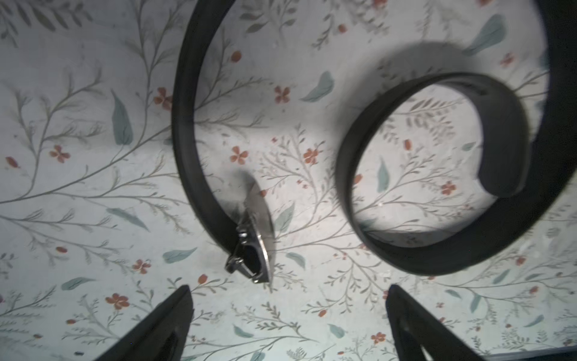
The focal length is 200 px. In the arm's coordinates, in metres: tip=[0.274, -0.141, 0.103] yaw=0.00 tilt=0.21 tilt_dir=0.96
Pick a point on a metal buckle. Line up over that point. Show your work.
Metal buckle: at (253, 238)
Spot straight below the gripper: (276, 210)
Gap right in the image ≈ -0.018 m
Gap up in the image ≈ 0.000 m
Image right, in the arm's axes = (cos(yaw), sin(yaw)) = (cos(0.00), sin(0.00)) = (1.000, 0.000)
Image up, in the arm's axes = (-sin(yaw), cos(yaw)) = (0.000, 1.000)
Move = gap right × image right + gap up × image up = -0.018 × (1.000, 0.000) + 0.000 × (0.000, 1.000) = (-0.018, 0.000) m
New position = tip + move = (0.274, -0.141) + (-0.018, 0.000) = (0.256, -0.141) m
Distance to move = √((-0.018)² + 0.000²) = 0.018 m
Lined up already (within 0.02 m)? 0.018 < 0.02, so yes
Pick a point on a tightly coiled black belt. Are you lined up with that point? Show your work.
Tightly coiled black belt: at (515, 177)
Spot straight below the gripper: (276, 210)
Gap right in the image ≈ 0.192 m
Gap up in the image ≈ 0.030 m
Image right, in the arm's axes = (cos(yaw), sin(yaw)) = (cos(0.00), sin(0.00)) = (1.000, 0.000)
Image up, in the arm's axes = (-sin(yaw), cos(yaw)) = (0.000, 1.000)
Move = gap right × image right + gap up × image up = 0.192 × (1.000, 0.000) + 0.030 × (0.000, 1.000) = (0.192, 0.030) m
New position = tip + move = (0.274, -0.141) + (0.192, 0.030) = (0.466, -0.111) m
Distance to move = √(0.192² + 0.030²) = 0.194 m
Lined up (within 0.02 m)? 0.194 ≥ 0.02, so no
